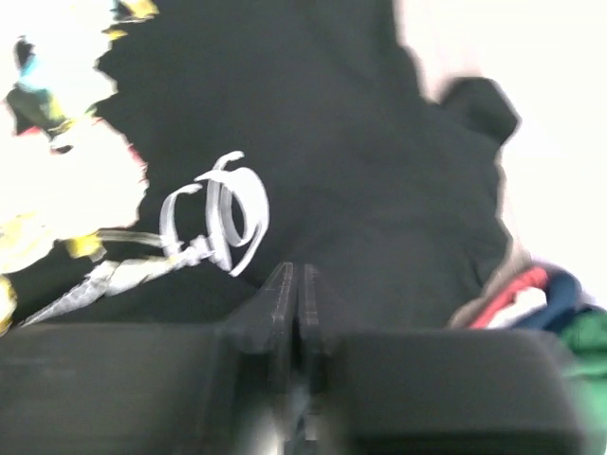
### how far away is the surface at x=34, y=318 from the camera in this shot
around 0.175 meters

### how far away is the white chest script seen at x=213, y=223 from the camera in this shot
around 0.212 meters

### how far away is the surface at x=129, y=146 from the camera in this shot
around 0.182 meters

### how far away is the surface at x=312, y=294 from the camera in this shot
around 0.107 meters

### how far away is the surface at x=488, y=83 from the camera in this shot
around 0.302 meters

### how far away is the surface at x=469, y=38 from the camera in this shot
around 0.292 meters

